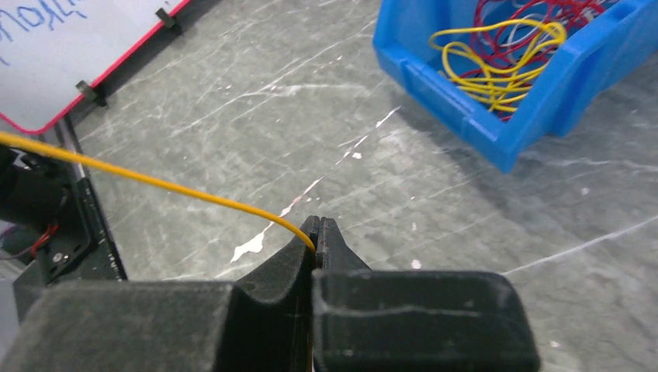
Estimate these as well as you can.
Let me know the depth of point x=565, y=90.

That's 21 centimetres.

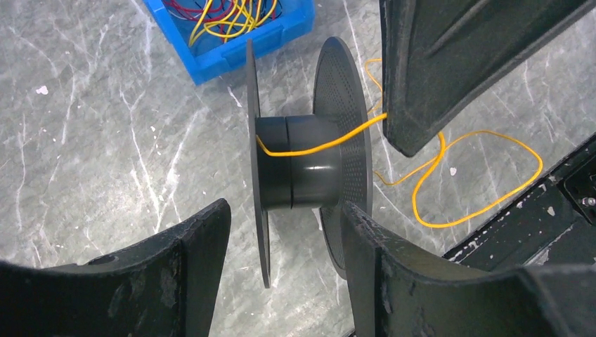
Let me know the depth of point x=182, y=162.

That's 35 centimetres.

